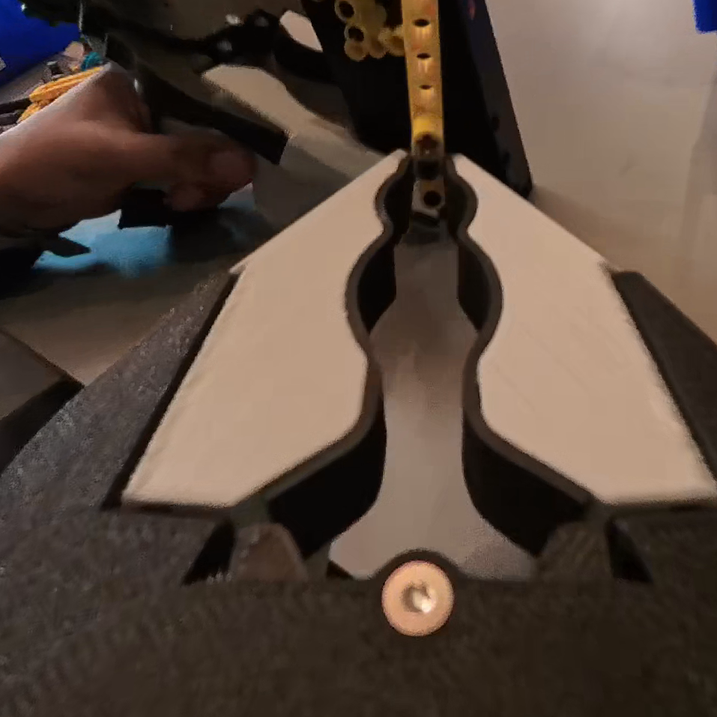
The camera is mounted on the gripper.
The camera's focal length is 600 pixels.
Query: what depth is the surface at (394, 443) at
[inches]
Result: Approx. 7.6 inches
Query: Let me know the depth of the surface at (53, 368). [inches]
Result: Approx. 11.8 inches
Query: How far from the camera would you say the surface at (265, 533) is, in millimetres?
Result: Approx. 68 millimetres
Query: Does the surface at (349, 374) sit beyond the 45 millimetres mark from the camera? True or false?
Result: True
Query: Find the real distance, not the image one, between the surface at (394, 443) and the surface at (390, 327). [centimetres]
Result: Approx. 4.7 centimetres
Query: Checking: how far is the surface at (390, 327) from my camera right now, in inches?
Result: Approx. 8.8 inches
